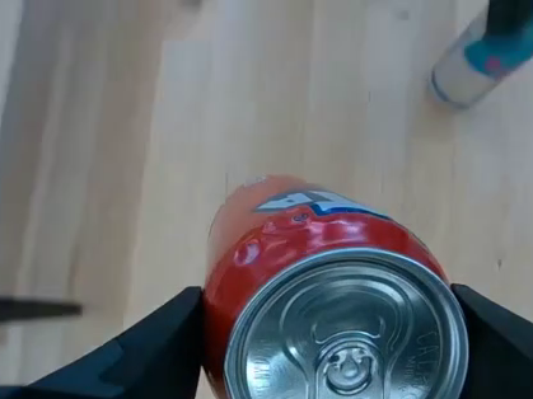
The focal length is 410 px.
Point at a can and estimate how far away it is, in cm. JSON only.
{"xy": [337, 351], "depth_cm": 8.5}
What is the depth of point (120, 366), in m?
0.064
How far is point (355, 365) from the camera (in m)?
0.085
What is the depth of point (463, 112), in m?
0.393
